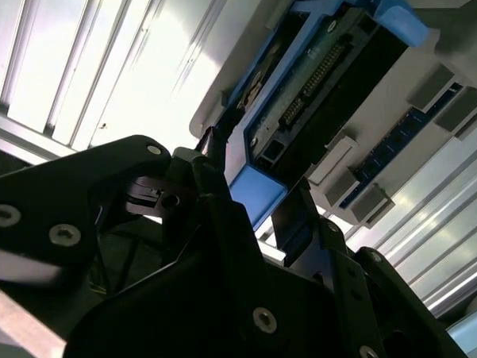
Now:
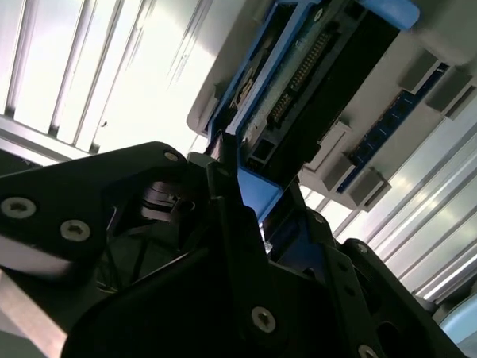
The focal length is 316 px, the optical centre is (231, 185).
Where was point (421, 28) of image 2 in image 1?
[449, 50]
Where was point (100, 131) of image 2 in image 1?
[98, 132]
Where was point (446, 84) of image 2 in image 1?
[456, 104]
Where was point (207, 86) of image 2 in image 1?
[213, 92]
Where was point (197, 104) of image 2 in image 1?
[201, 109]
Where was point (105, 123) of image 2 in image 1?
[104, 125]
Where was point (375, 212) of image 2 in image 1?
[377, 229]
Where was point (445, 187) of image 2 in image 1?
[446, 208]
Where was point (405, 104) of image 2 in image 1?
[415, 122]
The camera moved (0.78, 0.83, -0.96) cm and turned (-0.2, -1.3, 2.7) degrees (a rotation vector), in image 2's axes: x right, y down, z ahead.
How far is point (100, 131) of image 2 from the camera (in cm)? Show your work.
Same point in image 1: (98, 132)
Lens distortion: small
With the camera's turn undone = (98, 132) rotated by (0.2, 1.3, -2.7) degrees = (104, 137)
Shift in y = 137 - 131 = 6 px, too small to triangulate
Depth ≈ 30.1 cm
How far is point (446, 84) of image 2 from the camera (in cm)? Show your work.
Same point in image 1: (456, 104)
Lens distortion: small
With the camera's turn undone = (456, 104) rotated by (0.2, 1.3, -2.7) degrees = (463, 91)
Shift in x = 463 - 446 = 17 px
Pixels from centre = 463 - 231 = 232 px
Depth = (focal length · move right - pixels from centre · move ahead) / shift = (316 · 0.78 - 232 · (-0.96)) / 17 = (246.48 - (-222.72)) / 17 = 469.2 / 17 = 27.6 cm
